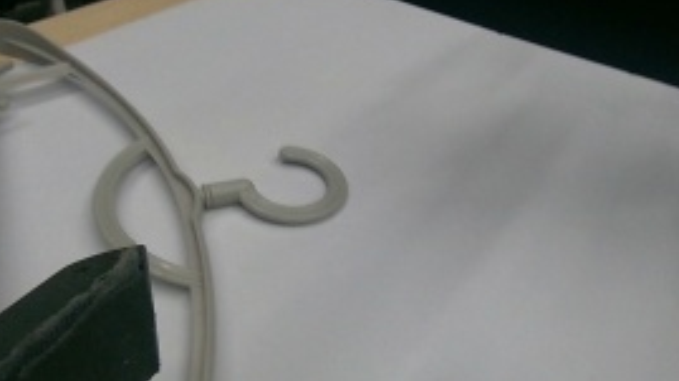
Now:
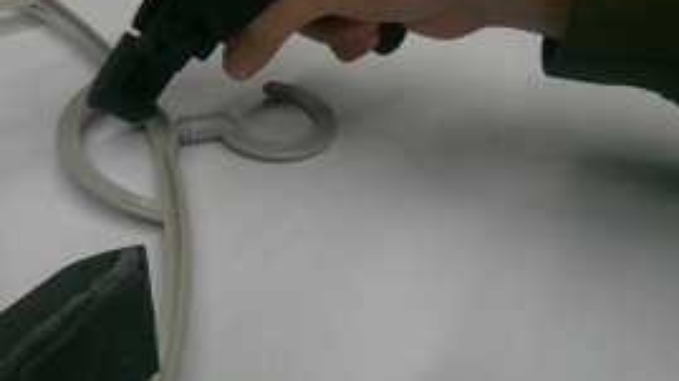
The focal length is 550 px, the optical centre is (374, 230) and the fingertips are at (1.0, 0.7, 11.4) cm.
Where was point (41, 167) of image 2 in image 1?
[79, 233]
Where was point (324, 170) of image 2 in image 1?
[338, 232]
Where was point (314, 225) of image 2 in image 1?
[326, 286]
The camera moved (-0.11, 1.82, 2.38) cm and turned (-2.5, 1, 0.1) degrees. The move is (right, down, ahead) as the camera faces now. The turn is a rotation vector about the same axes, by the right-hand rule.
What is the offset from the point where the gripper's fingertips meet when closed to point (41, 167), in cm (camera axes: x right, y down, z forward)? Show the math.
In image 1: (79, 233)
Lens distortion: small
With the camera's turn undone = (79, 233) rotated by (2.5, -1, -0.1) degrees = (66, 209)
Disparity in y = 209 - 167 = 42 px
Pixels from centre = 209 - 230 = -21 px
Depth = (focal length * move down - pixels from centre * move ahead) / disparity = (550 * 1.82 - (-21) * 2.38) / 42 = (1001 - (-49.98)) / 42 = 1050.98 / 42 = 25.0 cm
Right of the camera ≈ -15.3 cm
Down from the camera ≈ -2.9 cm
From the fingertips = (right, down, depth) - fingertips = (-15.3, -2.9, 25.0) - (1.0, 0.7, 11.4) = (-16.3, -3.6, 13.6) cm
Between the fingers? no
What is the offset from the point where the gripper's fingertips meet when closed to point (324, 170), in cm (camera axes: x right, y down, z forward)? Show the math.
In image 1: (338, 232)
Lens distortion: small
With the camera's turn undone = (338, 232) rotated by (2.5, -1, -0.1) degrees = (328, 208)
Disparity in y = 208 - 170 = 38 px
Pixels from centre = 208 - 230 = -22 px
Depth = (focal length * move down - pixels from centre * move ahead) / disparity = (550 * 1.82 - (-22) * 2.38) / 38 = (1001 - (-52.36)) / 38 = 1053.36 / 38 = 27.7 cm
Right of the camera = (x - centre x) * depth / focal length = (324 - 374) * 27.7 / 550 = -2.5 cm
Down from the camera = (y - centre y) * depth / focal length = (170 - 230) * 27.7 / 550 = -3.0 cm
From the fingertips = (right, down, depth) - fingertips = (-2.5, -3.0, 27.7) - (1.0, 0.7, 11.4) = (-3.5, -3.7, 16.3) cm
Between the fingers? no
